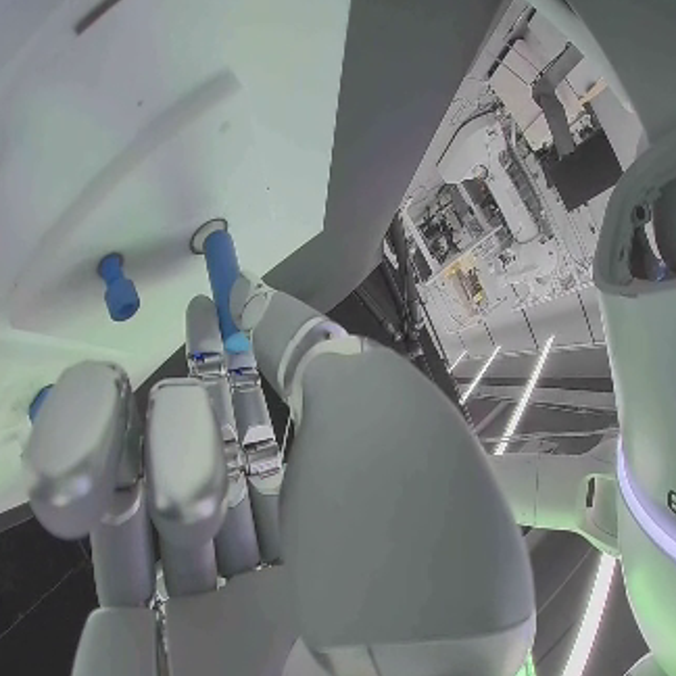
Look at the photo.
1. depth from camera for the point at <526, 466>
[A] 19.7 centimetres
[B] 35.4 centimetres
[B]
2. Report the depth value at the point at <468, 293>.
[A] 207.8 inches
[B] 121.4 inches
[B]
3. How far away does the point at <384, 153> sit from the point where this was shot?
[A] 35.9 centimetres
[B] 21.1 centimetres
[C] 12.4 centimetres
[B]
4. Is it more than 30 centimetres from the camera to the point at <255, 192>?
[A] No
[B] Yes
[A]
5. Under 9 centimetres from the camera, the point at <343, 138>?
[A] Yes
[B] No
[B]
